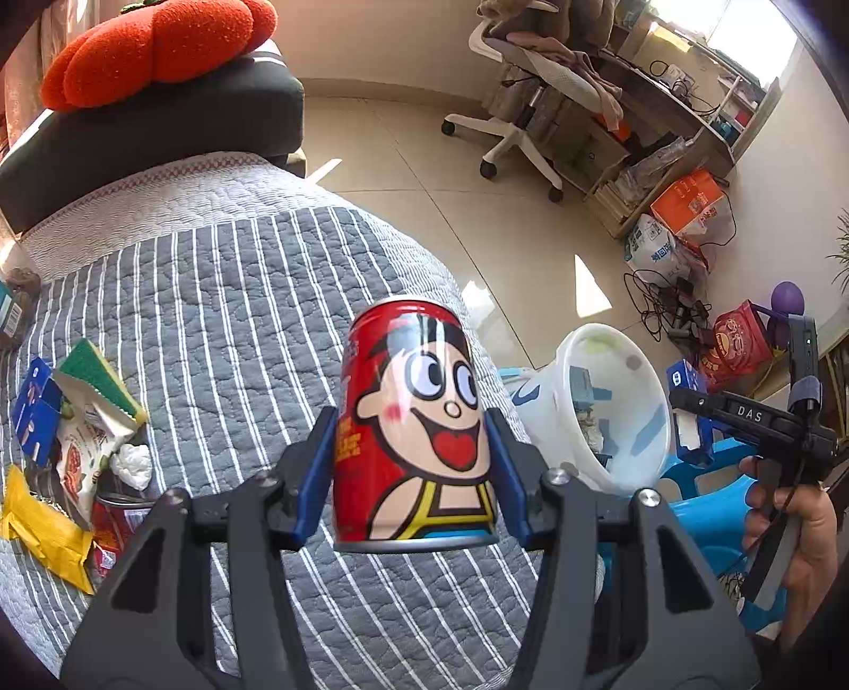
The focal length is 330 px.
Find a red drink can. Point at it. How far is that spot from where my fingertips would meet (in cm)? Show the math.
Where the fingertips would meet: pixel (409, 419), depth ≈ 13.1 cm
Red drink can: pixel (417, 425), depth ≈ 9.1 cm
Ahead = object depth - fingertip depth = 9.1 - 13.1 = -4.0 cm
Right of the fingertips ≈ 0.2 cm
Down from the fingertips ≈ -0.9 cm
Straight-line distance = sqrt(ahead^2 + right^2 + down^2) = sqrt((-4.0)^2 + 0.2^2 + (-0.9)^2) = 4.1 cm
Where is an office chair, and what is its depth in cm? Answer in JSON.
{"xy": [519, 121], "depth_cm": 106.4}
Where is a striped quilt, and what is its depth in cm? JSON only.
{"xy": [238, 296], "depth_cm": 25.5}
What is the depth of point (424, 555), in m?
0.197
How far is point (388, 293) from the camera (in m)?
0.301
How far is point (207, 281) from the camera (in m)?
0.250
